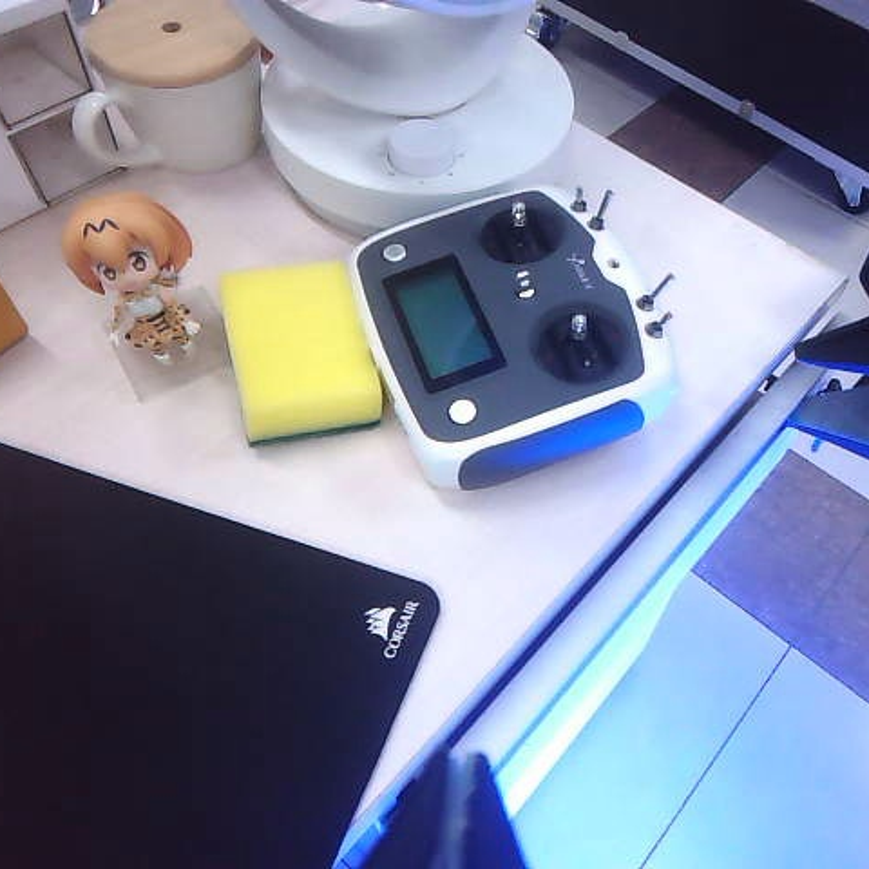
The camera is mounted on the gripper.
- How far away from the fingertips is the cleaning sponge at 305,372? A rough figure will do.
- 36 centimetres, roughly.
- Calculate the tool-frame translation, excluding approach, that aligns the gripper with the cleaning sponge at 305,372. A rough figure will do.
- Shift 12 centimetres left and 10 centimetres down.
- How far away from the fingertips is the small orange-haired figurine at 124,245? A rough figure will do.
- 38 centimetres, roughly.
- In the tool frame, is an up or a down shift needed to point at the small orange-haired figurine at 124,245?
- Shift down.
